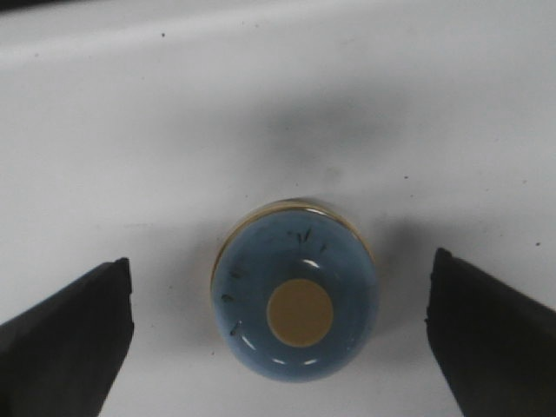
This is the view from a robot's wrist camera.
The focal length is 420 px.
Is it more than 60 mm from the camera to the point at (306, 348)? yes
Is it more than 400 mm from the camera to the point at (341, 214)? no
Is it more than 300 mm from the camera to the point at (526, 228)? no
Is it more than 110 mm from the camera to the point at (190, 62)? yes
